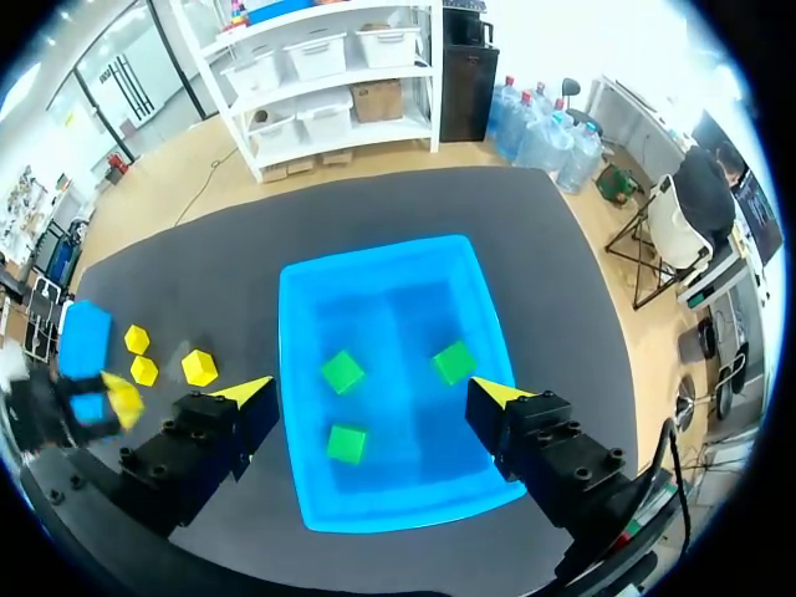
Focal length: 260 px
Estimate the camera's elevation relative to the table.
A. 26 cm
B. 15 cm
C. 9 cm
A
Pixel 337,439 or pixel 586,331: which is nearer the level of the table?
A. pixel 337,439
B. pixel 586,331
B
